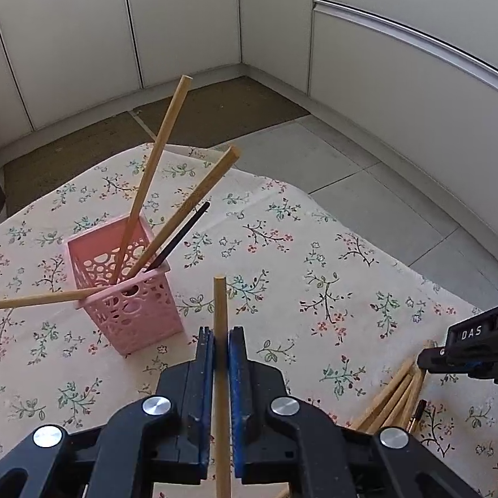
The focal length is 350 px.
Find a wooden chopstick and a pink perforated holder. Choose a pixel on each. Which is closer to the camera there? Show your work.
Wooden chopstick: pixel (212, 180), depth: about 19.2 cm
Pink perforated holder: pixel (137, 313), depth: about 27.8 cm
Depths: 19.2 < 27.8
Answer: wooden chopstick
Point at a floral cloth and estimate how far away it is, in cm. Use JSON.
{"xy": [325, 308], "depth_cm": 33.7}
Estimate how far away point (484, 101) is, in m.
0.498
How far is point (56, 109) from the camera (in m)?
0.994
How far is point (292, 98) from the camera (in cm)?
112.5
